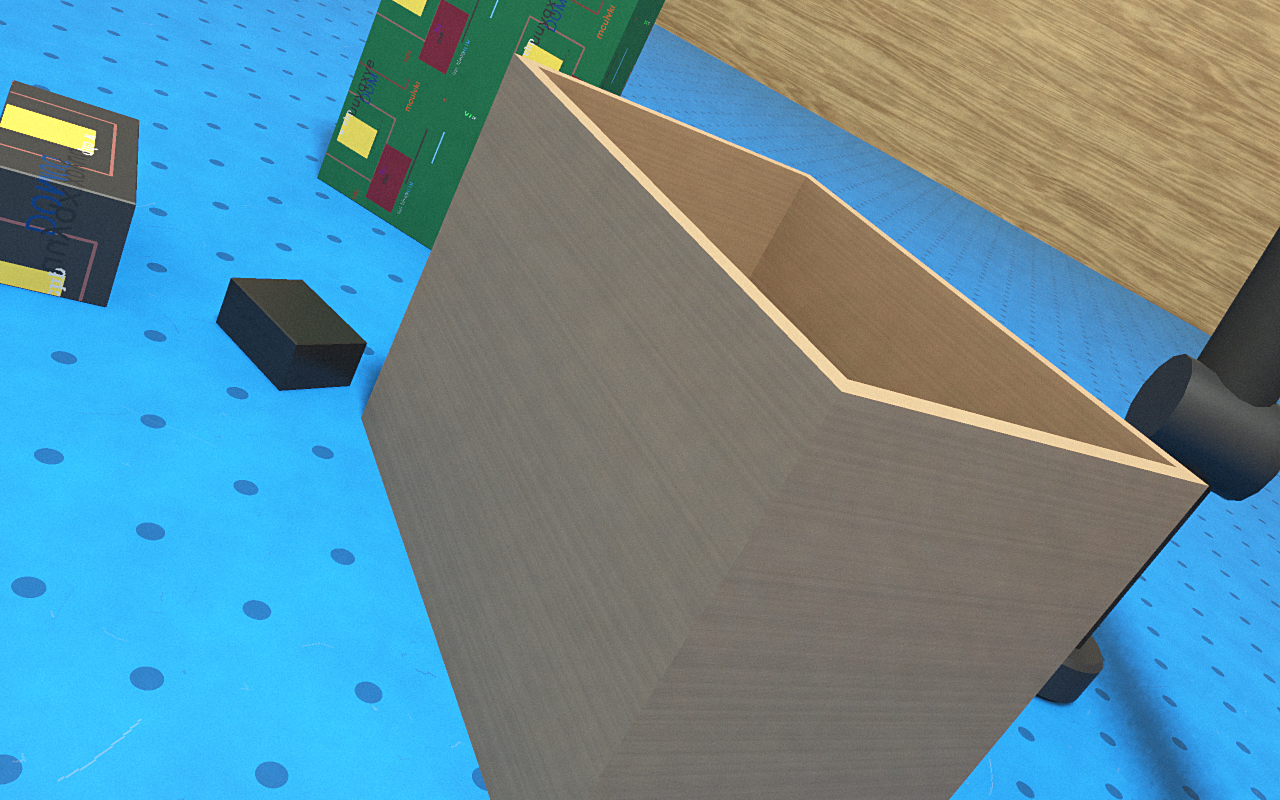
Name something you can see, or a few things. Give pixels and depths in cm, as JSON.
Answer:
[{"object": "block", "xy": [290, 333], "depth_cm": 57.0}]

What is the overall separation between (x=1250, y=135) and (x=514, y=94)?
3.37 metres

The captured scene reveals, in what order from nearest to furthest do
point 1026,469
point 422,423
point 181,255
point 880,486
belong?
point 880,486, point 1026,469, point 422,423, point 181,255

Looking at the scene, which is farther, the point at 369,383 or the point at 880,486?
the point at 369,383

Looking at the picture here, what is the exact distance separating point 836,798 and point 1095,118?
337.3 centimetres

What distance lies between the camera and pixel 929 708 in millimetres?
411

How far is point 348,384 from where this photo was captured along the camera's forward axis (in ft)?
2.01

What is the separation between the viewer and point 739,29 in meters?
3.63

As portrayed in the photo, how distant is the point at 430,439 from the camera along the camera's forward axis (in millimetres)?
507

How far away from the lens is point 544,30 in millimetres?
781

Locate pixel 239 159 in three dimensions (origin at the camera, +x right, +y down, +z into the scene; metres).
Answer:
(-0.321, -0.193, 0.837)

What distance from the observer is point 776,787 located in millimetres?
398

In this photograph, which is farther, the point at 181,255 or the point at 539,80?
the point at 181,255

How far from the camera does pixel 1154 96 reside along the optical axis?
3249 millimetres

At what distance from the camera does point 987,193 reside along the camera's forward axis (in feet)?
11.43

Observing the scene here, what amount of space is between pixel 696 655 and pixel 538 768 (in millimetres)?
90

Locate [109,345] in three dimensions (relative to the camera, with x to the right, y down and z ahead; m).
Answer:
(-0.274, -0.028, 0.539)

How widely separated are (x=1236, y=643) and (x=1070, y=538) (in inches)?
27.91
